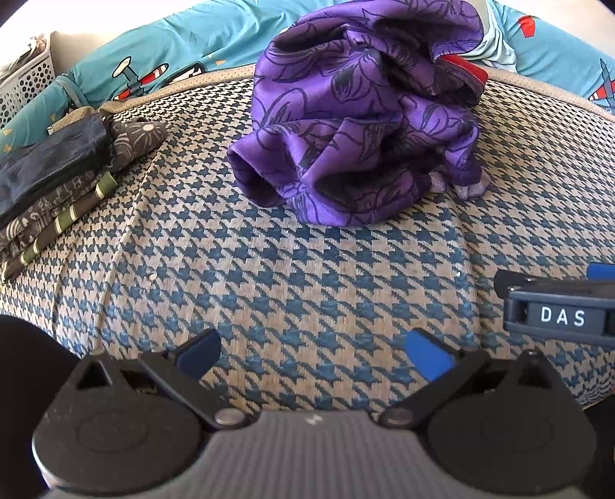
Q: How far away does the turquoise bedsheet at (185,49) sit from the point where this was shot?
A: 443 millimeters
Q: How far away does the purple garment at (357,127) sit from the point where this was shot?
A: 213 millimeters
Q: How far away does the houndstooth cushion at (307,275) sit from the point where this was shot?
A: 219 millimeters
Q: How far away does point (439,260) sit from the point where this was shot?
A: 215 millimeters
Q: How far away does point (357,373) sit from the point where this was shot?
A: 183 millimeters
